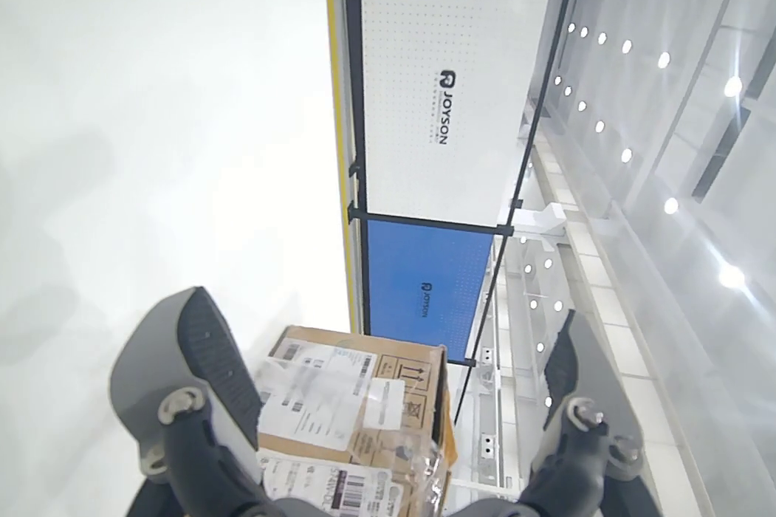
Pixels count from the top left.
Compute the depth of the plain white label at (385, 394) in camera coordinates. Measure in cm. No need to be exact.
30 centimetres
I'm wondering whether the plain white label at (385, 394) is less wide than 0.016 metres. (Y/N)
N
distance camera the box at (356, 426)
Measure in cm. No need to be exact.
28 centimetres
